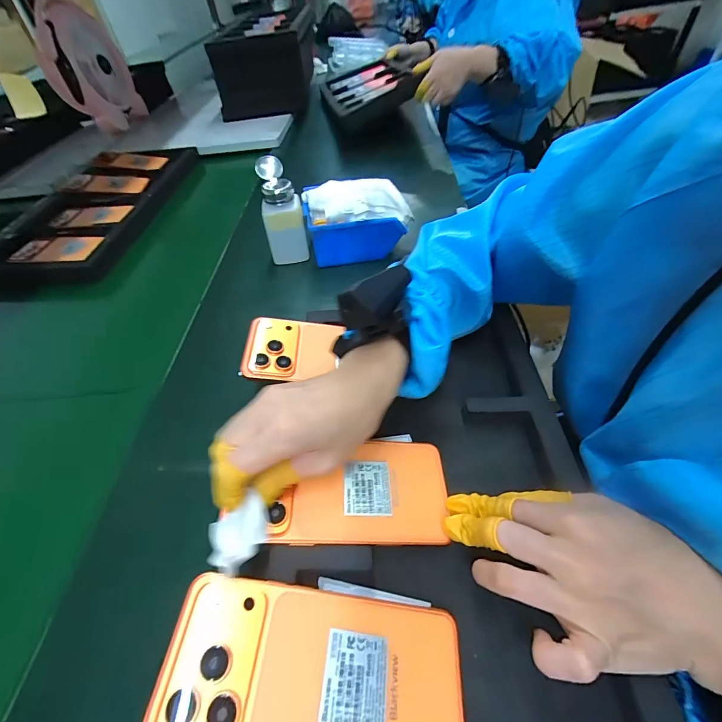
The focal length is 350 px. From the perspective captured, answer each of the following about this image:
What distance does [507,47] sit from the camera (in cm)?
63.7

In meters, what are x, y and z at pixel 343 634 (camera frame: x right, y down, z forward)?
(-0.012, 0.160, 0.210)

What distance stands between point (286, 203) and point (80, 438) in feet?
1.235

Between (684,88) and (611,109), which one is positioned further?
(611,109)

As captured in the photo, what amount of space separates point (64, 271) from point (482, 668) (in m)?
0.685

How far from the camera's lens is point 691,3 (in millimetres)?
1654

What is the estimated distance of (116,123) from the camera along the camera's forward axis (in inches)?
33.46

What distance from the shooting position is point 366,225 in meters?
0.448

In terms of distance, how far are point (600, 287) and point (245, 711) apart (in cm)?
33.3

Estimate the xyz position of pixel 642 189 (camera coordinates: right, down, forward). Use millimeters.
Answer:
(164, -102, 213)

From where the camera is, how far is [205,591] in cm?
21.0

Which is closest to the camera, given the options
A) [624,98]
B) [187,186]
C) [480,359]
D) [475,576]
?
[475,576]

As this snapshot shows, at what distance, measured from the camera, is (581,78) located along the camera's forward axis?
1103 mm

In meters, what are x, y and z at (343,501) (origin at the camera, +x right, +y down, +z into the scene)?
(-0.014, 0.101, 0.257)

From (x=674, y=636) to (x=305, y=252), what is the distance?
18.90 inches

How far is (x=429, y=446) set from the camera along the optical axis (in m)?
0.296

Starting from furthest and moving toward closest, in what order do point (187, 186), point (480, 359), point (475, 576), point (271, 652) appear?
point (187, 186) > point (480, 359) > point (475, 576) > point (271, 652)

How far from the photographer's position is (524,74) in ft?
2.138

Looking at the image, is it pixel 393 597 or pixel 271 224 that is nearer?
pixel 393 597

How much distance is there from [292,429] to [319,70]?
1344 mm

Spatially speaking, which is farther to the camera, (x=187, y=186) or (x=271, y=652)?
(x=187, y=186)

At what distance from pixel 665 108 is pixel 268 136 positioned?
30.08 inches

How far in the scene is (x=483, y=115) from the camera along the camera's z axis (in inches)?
35.69
